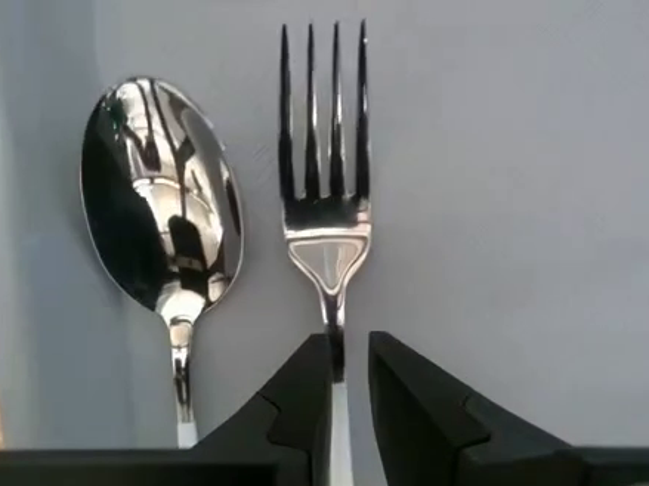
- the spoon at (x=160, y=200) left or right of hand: left
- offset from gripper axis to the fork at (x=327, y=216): left 0.5 cm, then up 3.0 cm
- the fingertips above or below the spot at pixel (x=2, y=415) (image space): above
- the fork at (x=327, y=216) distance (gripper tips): 3.2 cm
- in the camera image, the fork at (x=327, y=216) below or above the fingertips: above
